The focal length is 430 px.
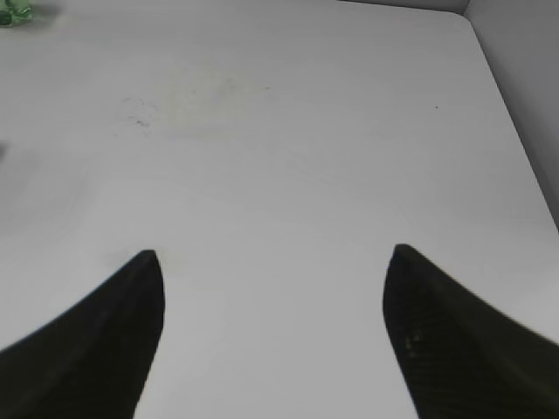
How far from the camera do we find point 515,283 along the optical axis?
0.360 m

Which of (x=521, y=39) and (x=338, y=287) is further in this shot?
(x=521, y=39)

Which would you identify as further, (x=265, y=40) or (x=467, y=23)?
(x=467, y=23)

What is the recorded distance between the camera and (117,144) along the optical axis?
414 mm

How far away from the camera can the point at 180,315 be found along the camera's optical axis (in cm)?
31.7

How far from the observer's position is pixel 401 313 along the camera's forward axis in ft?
0.360

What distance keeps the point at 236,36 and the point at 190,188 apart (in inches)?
9.87

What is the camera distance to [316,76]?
509 mm

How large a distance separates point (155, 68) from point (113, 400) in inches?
18.04

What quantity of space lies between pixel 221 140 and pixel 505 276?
0.285m

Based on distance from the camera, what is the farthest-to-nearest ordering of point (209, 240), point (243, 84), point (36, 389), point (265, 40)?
1. point (265, 40)
2. point (243, 84)
3. point (209, 240)
4. point (36, 389)

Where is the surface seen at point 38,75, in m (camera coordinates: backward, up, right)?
(-0.466, 0.128, -0.262)

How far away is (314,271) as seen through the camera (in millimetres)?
349

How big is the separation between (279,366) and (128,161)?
0.230 m

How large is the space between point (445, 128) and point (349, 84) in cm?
11.9

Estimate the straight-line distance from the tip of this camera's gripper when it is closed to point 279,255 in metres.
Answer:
0.236

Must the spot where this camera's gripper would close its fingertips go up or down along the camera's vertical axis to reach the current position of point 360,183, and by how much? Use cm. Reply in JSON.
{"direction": "up", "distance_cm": 3.5}

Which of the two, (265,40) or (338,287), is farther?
(265,40)

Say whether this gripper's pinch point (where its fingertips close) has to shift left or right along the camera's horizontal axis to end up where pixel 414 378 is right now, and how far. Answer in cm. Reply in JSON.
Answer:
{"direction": "right", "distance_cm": 3.3}

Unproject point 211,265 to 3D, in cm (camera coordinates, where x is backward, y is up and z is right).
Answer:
(-34.4, -5.8, -5.6)

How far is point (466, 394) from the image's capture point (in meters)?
0.078

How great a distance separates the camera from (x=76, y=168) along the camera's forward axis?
0.391 metres

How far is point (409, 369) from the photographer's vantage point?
0.106 metres

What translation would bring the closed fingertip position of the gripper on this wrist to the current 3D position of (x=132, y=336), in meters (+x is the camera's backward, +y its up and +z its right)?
(0.025, -0.007, -0.032)

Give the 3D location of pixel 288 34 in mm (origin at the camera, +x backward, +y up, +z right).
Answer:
(-559, 207, 9)

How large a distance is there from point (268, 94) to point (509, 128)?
0.271m

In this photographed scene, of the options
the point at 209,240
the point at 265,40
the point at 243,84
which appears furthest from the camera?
the point at 265,40
